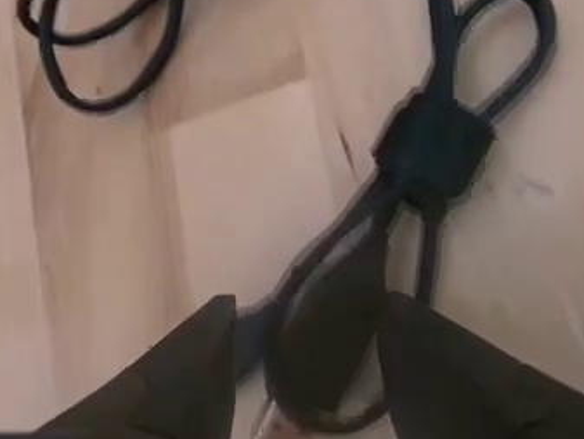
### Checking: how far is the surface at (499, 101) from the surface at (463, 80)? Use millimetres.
9

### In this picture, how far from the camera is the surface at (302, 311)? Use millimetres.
118

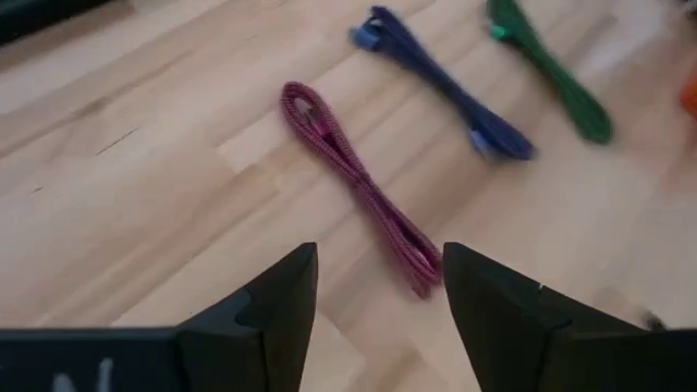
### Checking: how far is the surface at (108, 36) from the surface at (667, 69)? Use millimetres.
501

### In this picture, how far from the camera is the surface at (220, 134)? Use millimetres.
230

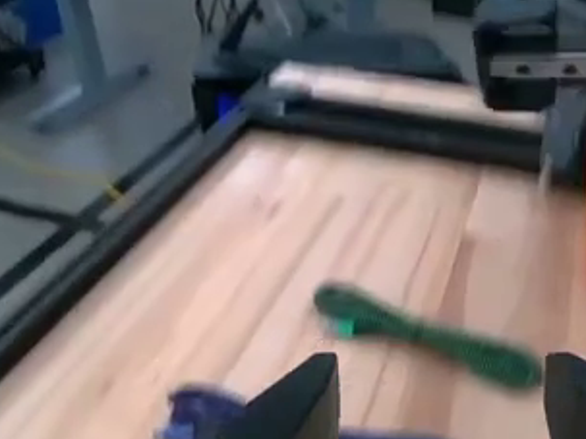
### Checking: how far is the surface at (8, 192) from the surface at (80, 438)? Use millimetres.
2253

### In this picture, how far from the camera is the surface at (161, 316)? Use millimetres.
456

